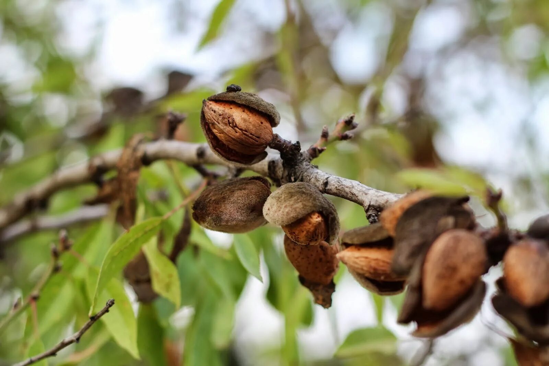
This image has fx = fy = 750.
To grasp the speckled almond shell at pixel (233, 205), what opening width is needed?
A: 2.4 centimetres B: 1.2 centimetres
A
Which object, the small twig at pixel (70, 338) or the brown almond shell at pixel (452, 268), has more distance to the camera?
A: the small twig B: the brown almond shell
A
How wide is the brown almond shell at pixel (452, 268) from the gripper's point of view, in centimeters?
2.0 centimetres
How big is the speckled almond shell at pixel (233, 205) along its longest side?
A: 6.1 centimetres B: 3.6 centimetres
B
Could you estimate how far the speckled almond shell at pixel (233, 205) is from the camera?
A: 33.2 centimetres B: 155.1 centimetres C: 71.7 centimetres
A
